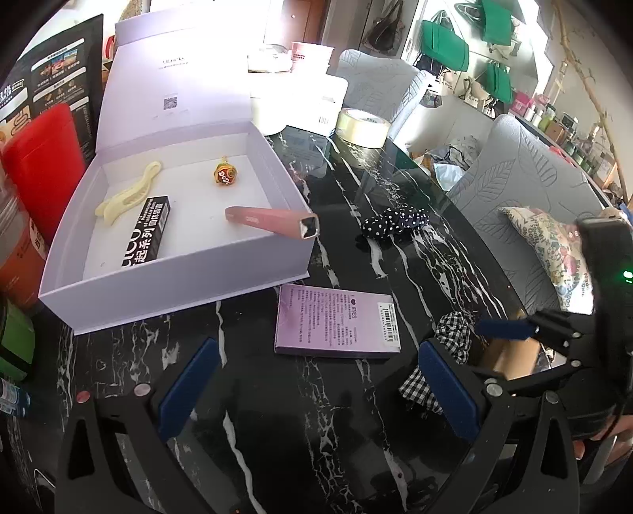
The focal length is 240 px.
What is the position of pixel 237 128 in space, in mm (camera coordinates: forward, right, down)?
(272, -104, -185)

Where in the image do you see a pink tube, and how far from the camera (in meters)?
[273, 222], 0.145 meters

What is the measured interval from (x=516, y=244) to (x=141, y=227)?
593 millimetres

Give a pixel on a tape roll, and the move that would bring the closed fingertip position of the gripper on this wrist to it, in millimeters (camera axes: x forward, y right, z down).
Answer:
(362, 127), offset (253, 86, -289)

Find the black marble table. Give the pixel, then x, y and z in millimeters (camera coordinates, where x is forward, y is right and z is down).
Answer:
(356,415), at (143, 28, 102)

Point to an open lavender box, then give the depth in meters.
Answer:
(198,269), 0.143 meters

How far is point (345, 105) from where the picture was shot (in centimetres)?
64.4

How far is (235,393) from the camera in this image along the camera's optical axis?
0.457ft

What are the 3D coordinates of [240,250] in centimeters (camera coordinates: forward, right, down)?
(14.8, -4.7, -1.1)

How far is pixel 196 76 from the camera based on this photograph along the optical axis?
22.7cm

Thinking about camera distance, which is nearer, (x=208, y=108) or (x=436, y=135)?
(x=208, y=108)

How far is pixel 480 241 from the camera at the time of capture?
30.3 cm

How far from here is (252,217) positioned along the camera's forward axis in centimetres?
16.9

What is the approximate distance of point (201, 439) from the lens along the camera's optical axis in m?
0.114

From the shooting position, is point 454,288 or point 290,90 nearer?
point 454,288

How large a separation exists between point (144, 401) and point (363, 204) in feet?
0.941

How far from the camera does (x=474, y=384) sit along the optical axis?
0.066m

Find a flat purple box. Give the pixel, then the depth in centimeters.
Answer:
(336,321), 16.9 centimeters

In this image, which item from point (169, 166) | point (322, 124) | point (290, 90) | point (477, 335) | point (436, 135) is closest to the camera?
point (477, 335)

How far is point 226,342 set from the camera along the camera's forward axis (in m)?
0.159

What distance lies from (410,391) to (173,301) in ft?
0.610

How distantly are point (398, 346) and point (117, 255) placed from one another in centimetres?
26.2

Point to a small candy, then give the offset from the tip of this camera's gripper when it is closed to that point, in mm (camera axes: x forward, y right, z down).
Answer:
[226,175], offset (115, -100, -138)
